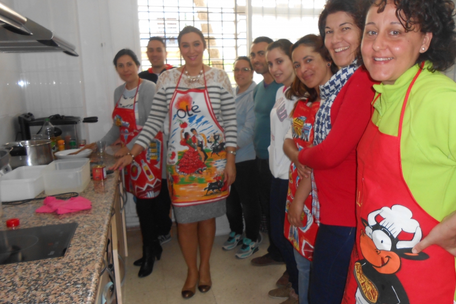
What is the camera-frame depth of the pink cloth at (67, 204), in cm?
134.9
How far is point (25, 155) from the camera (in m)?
1.84
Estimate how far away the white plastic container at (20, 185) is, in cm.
146.6
